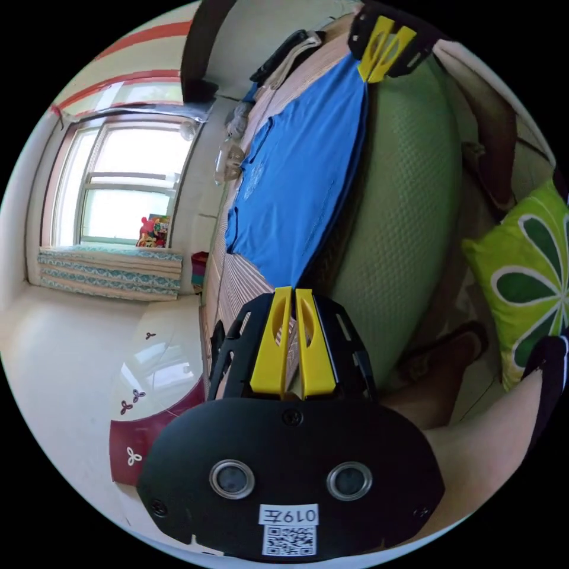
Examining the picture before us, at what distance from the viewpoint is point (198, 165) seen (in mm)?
2034

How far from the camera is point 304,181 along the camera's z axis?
0.352 metres

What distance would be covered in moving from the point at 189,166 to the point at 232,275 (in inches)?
101.80

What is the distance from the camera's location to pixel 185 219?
2328 millimetres

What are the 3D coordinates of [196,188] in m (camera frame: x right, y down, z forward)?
(-1.490, -1.659, 2.195)

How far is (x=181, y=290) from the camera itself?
2709 mm

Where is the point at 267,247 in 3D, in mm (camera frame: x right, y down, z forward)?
(-58, -127, 486)

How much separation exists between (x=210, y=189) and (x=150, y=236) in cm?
133.8

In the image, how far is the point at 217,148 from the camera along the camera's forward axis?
6.576 feet

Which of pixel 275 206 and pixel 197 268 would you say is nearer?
pixel 275 206

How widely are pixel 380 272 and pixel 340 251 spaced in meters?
0.077

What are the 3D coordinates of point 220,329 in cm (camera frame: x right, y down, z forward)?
(-46.2, 27.4, 108.6)

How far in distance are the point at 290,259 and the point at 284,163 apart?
1.119 ft

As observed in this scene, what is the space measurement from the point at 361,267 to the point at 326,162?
23.7 cm

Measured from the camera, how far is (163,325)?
6.321ft

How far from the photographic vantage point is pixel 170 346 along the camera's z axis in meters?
1.620

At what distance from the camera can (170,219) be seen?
2219mm

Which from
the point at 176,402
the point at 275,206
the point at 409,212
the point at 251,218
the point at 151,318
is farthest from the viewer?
the point at 151,318

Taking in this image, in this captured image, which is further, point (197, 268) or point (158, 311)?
point (197, 268)

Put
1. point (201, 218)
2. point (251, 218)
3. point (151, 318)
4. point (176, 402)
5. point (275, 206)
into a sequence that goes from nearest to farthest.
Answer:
1. point (275, 206)
2. point (251, 218)
3. point (176, 402)
4. point (151, 318)
5. point (201, 218)

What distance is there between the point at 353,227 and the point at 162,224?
3.216 m

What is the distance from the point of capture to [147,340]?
159.1cm

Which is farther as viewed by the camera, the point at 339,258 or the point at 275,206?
the point at 275,206
